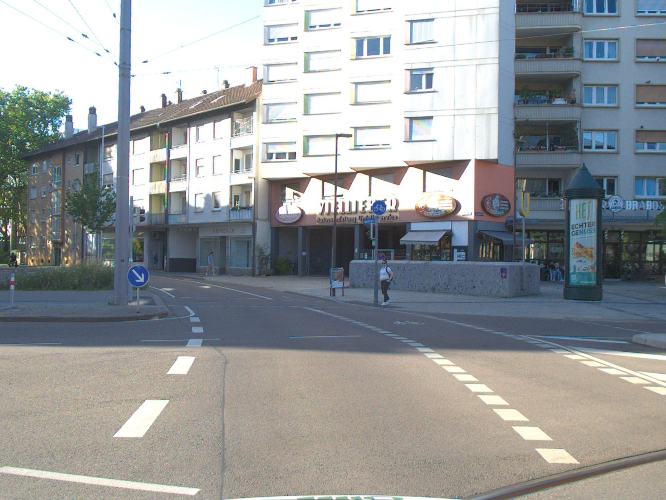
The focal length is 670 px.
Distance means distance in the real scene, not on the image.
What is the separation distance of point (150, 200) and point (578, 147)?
37702mm

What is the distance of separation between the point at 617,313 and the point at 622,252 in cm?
2049

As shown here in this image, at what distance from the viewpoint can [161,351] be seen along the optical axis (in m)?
11.6

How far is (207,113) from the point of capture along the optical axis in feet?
183

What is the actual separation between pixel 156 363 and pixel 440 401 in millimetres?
4344

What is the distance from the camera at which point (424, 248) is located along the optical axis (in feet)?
131

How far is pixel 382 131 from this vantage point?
4280 centimetres

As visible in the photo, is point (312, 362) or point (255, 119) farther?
point (255, 119)

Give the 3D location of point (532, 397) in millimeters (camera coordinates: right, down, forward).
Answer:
(2369, 1672, 8081)

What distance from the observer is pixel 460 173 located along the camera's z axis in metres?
39.7

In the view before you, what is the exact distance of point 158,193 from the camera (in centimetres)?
6087

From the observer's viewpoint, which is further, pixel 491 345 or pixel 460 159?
pixel 460 159

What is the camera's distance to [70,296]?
2834 centimetres

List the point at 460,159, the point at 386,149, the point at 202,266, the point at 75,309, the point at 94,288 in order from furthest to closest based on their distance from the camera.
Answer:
1. the point at 202,266
2. the point at 386,149
3. the point at 460,159
4. the point at 94,288
5. the point at 75,309

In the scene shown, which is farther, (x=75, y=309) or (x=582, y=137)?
(x=582, y=137)

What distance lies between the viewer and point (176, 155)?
5899 cm

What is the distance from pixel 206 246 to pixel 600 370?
48464 millimetres

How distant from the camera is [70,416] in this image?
6578 millimetres

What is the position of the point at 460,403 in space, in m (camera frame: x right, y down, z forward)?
(1.43, 1.63, 7.57)

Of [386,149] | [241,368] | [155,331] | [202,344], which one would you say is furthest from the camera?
[386,149]

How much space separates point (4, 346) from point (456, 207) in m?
30.8

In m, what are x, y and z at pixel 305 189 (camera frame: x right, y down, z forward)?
(-2.01, -4.19, 49.02)

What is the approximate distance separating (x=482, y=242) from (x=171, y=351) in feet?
107
